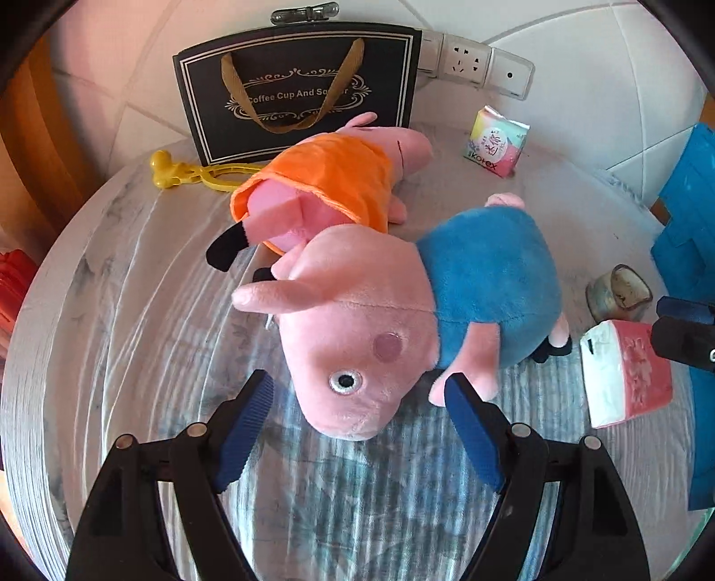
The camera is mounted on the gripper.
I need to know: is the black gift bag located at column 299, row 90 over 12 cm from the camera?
yes
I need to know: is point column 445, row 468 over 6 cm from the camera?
yes
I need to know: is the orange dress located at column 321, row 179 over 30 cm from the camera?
no
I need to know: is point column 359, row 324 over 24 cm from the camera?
no
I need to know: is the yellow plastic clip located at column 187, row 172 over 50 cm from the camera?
no
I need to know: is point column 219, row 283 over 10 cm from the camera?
yes
